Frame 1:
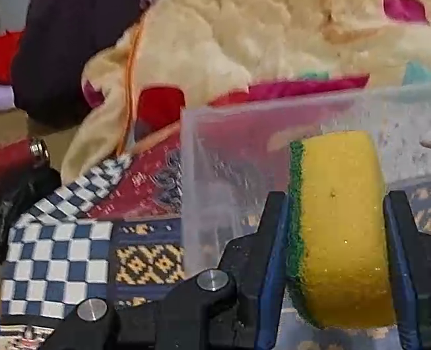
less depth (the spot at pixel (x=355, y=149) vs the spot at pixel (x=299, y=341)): the spot at pixel (x=355, y=149)
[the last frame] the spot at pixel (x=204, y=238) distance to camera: 16.7 centimetres
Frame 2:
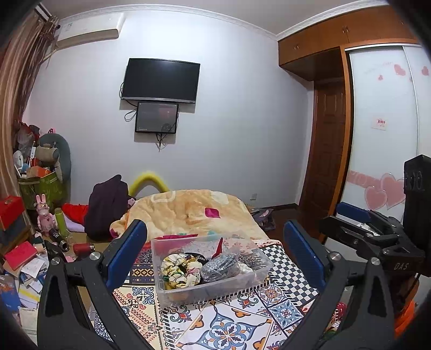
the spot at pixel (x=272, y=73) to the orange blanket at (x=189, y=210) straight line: 197.4 centimetres
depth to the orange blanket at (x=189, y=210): 90.3 centimetres
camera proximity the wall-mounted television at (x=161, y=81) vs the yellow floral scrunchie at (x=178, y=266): the yellow floral scrunchie
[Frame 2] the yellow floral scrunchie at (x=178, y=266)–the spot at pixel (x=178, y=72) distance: 162.2 centimetres
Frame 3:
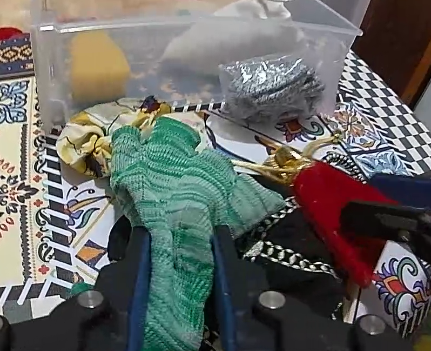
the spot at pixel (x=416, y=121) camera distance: 33.0 centimetres
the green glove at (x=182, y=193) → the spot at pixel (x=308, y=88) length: 14.8 centimetres
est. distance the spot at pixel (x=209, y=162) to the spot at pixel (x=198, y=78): 9.9 centimetres
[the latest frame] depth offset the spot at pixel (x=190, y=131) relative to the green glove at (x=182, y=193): 2.9 centimetres
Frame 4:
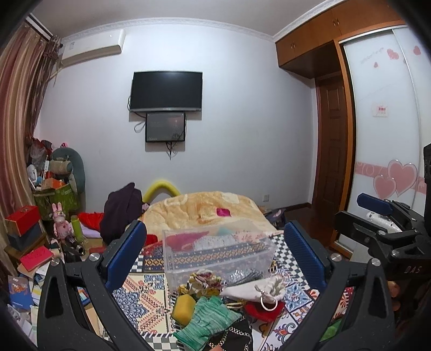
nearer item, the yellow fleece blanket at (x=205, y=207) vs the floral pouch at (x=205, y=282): the floral pouch
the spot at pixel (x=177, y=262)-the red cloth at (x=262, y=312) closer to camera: the red cloth at (x=262, y=312)
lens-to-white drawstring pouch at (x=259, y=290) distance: 21.5 centimetres
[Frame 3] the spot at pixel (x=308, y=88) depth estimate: 23.1 centimetres
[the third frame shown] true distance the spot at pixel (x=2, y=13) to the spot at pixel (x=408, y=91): 156.3 centimetres
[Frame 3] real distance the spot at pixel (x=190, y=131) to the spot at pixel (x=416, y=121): 30.2 centimetres
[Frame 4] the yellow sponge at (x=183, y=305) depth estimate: 22.0 centimetres
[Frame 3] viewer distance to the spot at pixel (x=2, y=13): 53.5 centimetres
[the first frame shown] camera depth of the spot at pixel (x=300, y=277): 10.5 centimetres
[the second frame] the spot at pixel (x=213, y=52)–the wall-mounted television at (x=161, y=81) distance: 70.5 centimetres
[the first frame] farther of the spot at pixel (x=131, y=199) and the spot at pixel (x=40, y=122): the spot at pixel (x=40, y=122)
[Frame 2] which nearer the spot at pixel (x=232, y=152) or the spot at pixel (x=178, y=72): the spot at pixel (x=178, y=72)
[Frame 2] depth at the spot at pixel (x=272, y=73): 179.0 centimetres
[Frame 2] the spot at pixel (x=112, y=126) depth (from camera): 134.5 centimetres
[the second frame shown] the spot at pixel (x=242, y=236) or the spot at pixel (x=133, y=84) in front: the spot at pixel (x=242, y=236)
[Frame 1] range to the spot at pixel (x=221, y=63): 61.0 centimetres
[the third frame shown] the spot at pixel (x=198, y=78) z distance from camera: 22.3 centimetres
